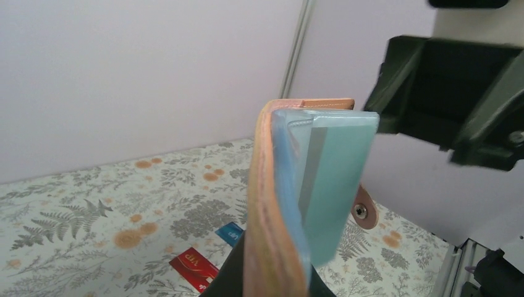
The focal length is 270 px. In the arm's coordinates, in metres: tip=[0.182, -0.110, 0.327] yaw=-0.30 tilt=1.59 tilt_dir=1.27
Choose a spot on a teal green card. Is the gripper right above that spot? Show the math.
Teal green card: at (336, 179)
Going straight down, the gripper lands: below the picture
Error right in the picture ≈ 0.030 m
Error up in the picture ≈ 0.035 m
Picture right, in the arm's axes = (cos(yaw), sin(yaw)) = (cos(-0.30), sin(-0.30)) = (0.955, -0.296)
Picture up, in the arm's axes = (-sin(yaw), cos(yaw)) = (0.296, 0.955)
Move = error right × picture right + error up × picture up = 0.030 × (0.955, -0.296) + 0.035 × (0.296, 0.955) = (0.039, 0.025) m
Goal = tip + move = (0.182, -0.110) + (0.039, 0.025) = (0.221, -0.085) m
Distance to move = √(0.039² + 0.025²) = 0.046 m
Lined up (within 0.02 m)? 0.046 ≥ 0.02, so no
